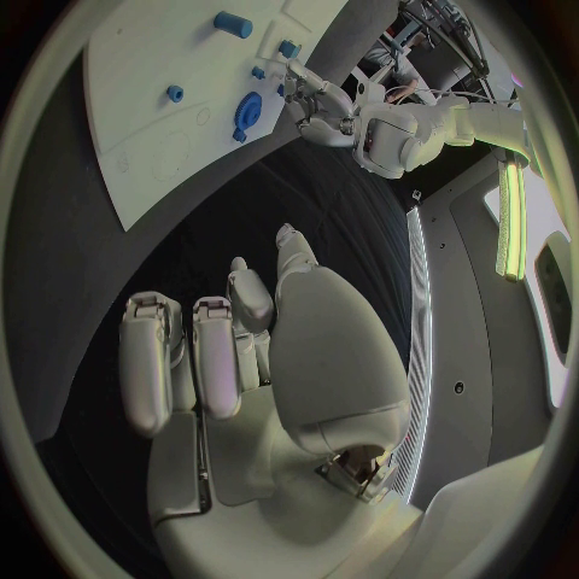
What depth would a depth sensor at the camera report for point (370, 288)? Answer in millimeters. 1052
Can you see whether point (391, 193) or point (334, 251) is farther from the camera? point (391, 193)
How far from the camera would you say point (302, 161) is? Answer in millimeters. 962
What distance is point (304, 204) from the camera at? Answer in millimeters. 831
Which is nearer in depth, point (421, 218) or point (159, 156)? point (159, 156)
